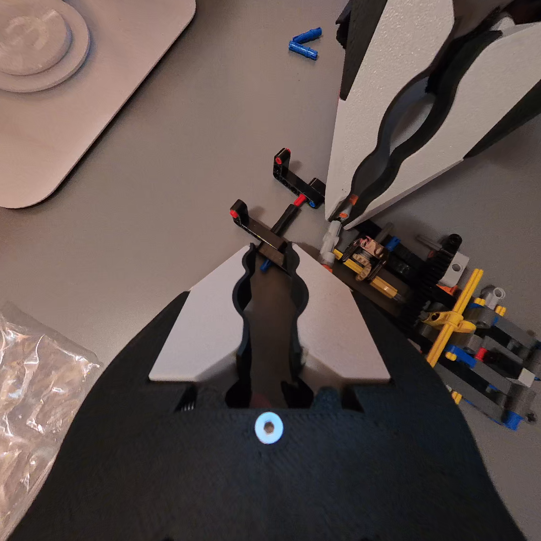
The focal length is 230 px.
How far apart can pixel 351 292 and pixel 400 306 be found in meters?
0.078

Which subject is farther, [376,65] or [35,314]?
[35,314]

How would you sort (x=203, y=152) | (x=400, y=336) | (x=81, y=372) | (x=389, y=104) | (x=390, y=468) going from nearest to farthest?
(x=390, y=468)
(x=400, y=336)
(x=389, y=104)
(x=81, y=372)
(x=203, y=152)

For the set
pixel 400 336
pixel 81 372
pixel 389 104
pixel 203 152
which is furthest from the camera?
pixel 203 152

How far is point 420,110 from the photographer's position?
0.130m

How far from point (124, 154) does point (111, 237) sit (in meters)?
0.063

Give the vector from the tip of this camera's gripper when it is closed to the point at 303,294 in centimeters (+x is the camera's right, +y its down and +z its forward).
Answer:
(1.4, 2.5, -5.6)

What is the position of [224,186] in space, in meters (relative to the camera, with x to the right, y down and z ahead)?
(-0.033, -0.060, 0.162)

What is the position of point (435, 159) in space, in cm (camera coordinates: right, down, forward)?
(7.7, -5.2, 10.6)

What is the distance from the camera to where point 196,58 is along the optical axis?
7.08 inches

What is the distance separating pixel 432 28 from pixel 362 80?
0.96 inches

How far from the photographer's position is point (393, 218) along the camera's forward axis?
16.1 centimetres

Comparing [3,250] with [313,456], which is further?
[3,250]

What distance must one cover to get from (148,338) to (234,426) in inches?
1.66

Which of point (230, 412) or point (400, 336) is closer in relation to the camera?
point (230, 412)

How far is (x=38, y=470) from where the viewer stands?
0.418ft

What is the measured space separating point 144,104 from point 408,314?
0.781 ft

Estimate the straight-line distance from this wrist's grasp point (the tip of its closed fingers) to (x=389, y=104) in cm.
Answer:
9.3

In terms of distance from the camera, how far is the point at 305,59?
182 mm

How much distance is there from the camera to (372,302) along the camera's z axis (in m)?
0.148

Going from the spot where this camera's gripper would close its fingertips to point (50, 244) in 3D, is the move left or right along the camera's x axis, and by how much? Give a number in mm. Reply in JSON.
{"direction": "left", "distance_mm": 146}

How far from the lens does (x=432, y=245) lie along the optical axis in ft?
0.497

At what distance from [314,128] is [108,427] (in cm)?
20.0

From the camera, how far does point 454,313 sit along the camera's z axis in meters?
0.126

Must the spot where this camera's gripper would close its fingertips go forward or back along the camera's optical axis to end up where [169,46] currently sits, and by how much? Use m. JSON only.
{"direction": "forward", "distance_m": 0.026}

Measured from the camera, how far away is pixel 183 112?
0.171 meters

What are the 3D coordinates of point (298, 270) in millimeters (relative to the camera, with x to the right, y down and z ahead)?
(13, 0, 106)
